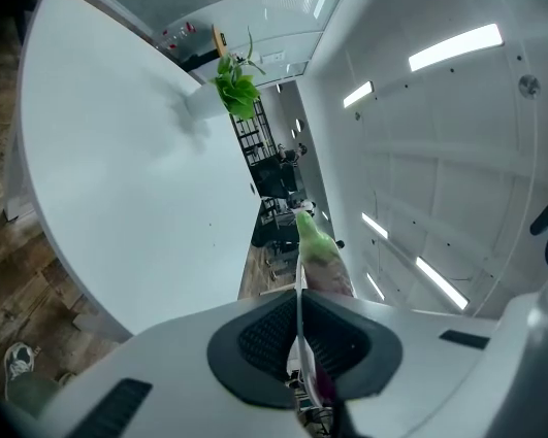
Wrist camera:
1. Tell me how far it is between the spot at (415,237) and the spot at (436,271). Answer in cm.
~138.4 centimetres
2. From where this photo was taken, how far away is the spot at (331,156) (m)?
~4.193 metres
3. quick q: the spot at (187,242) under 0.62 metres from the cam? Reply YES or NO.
YES
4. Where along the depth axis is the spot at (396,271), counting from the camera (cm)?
~370.1 centimetres
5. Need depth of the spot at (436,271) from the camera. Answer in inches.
~68.4 inches
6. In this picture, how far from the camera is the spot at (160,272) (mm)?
~184 millimetres
